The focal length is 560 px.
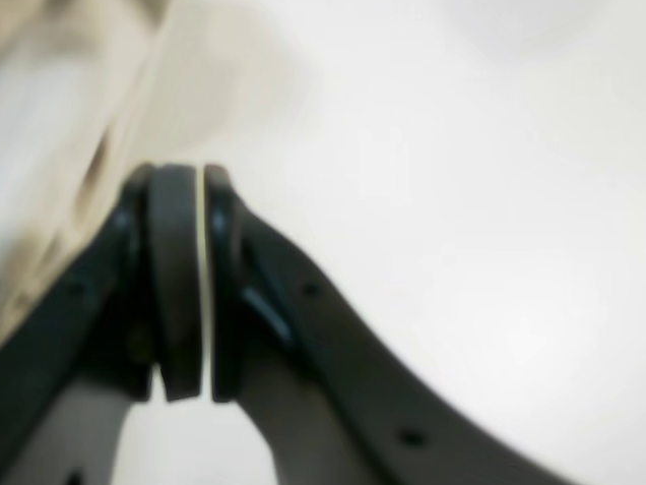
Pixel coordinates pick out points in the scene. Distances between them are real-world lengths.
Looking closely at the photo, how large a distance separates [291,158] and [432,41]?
8.6cm

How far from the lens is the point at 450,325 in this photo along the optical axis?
215 mm

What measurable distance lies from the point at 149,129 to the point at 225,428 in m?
0.108

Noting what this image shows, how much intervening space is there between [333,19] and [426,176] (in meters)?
0.077

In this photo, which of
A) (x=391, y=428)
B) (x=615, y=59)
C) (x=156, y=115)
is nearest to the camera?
(x=391, y=428)

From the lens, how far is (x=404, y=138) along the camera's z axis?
23.4cm

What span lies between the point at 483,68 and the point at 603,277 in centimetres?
9.6

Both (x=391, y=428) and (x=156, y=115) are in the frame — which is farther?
(x=156, y=115)

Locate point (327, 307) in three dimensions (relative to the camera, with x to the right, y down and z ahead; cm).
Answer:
(0.0, 0.9, 8.1)

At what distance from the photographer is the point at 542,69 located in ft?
0.872

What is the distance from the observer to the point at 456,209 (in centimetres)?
23.1

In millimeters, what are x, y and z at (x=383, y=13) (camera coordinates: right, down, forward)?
(24, -97, 249)

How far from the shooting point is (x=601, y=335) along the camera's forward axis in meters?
0.235

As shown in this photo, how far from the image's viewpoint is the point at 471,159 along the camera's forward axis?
24.1 cm

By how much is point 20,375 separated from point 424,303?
0.556ft

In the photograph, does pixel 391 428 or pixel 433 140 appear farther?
pixel 433 140

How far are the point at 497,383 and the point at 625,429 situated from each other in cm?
5.0

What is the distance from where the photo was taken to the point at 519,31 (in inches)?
10.58

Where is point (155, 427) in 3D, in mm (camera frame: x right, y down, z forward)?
(-52, 58, 167)

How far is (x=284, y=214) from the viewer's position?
8.17 inches

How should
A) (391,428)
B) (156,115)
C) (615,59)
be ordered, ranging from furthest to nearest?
(615,59) > (156,115) > (391,428)

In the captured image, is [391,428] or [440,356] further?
[440,356]

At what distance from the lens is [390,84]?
23.9 centimetres
